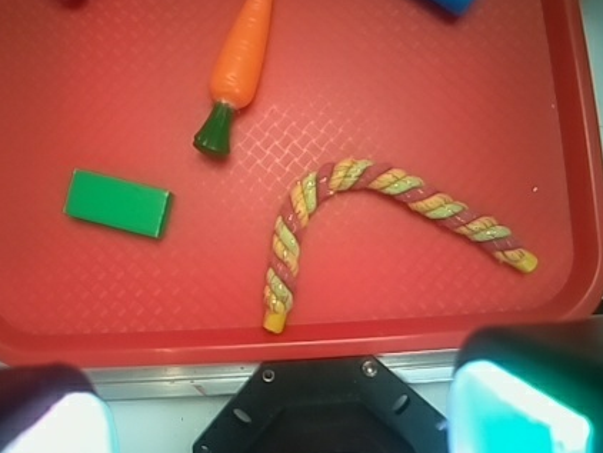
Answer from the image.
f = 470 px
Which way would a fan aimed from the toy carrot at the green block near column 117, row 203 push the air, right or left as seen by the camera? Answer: left
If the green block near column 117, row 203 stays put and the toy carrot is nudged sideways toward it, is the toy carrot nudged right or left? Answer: left
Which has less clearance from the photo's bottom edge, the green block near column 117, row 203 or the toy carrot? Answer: the green block
